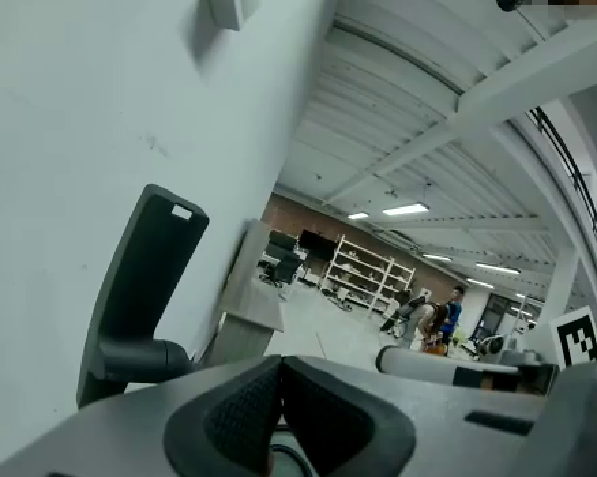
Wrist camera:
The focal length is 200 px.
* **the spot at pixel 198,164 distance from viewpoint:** 41.3 cm
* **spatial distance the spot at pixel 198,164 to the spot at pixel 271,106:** 55.1 cm
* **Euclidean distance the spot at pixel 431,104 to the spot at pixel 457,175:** 137.5 cm
